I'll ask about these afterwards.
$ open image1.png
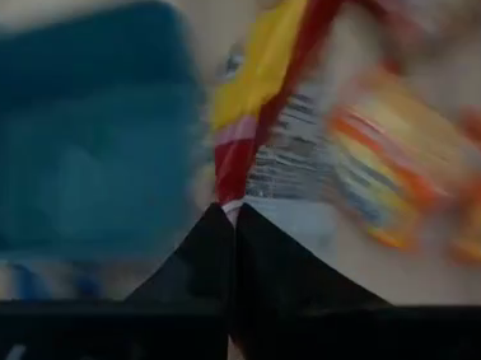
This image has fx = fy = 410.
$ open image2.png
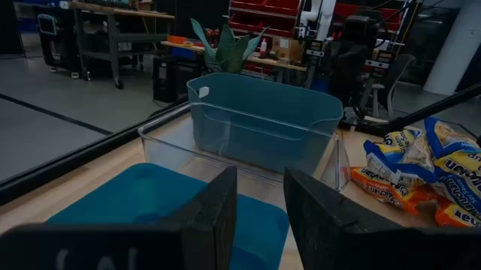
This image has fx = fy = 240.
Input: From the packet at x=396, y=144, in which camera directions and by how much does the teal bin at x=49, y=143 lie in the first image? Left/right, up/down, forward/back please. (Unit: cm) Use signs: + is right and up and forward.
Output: -29.7, 0.4, 13.1
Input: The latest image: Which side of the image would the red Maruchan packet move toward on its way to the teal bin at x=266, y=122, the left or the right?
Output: left
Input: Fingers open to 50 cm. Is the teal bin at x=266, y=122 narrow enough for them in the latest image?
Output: Yes
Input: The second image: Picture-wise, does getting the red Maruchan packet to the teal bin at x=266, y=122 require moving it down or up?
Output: up
